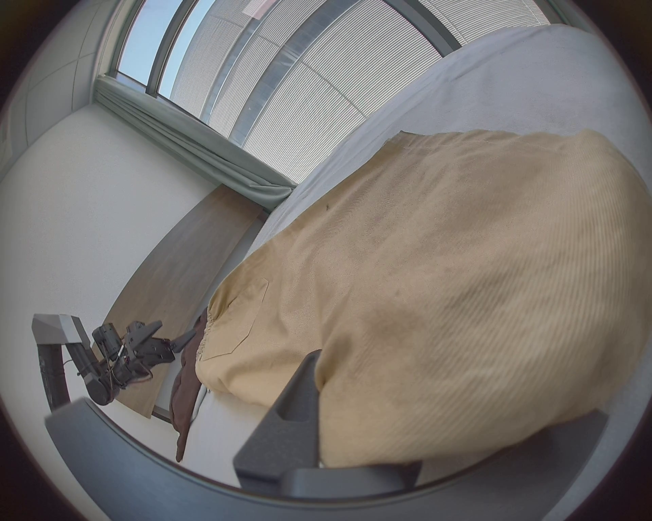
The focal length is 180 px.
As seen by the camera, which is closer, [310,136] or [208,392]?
[208,392]

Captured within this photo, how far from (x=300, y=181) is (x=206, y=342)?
120.9 centimetres

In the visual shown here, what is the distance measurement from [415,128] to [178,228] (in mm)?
1207

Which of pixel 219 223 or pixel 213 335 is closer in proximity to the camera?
pixel 213 335

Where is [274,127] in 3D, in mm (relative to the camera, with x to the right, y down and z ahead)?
(-348, -935, 1022)

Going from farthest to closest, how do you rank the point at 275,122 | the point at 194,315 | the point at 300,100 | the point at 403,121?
the point at 275,122 > the point at 300,100 > the point at 194,315 > the point at 403,121

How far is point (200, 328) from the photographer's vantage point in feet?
1.364

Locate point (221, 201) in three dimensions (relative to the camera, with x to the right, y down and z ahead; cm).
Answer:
(-74.4, -42.9, 111.9)

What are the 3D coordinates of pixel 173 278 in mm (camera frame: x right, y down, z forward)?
(-794, 90, 747)

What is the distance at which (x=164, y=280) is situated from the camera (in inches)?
28.01

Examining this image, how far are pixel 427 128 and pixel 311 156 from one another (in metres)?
1.146

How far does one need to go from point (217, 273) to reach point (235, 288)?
768 mm

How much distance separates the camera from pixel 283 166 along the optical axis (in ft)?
3.921

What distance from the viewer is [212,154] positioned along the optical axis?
0.970 meters

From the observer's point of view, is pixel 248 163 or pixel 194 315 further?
pixel 248 163

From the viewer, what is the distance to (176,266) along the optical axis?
0.780 metres

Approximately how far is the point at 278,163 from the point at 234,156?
326 mm

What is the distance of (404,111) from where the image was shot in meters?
0.270

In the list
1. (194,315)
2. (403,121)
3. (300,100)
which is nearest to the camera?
(403,121)

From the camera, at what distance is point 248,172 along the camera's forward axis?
1.086 m

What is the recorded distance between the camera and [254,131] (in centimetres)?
105.5

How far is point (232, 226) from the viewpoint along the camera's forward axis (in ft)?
3.627

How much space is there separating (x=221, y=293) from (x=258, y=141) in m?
1.271
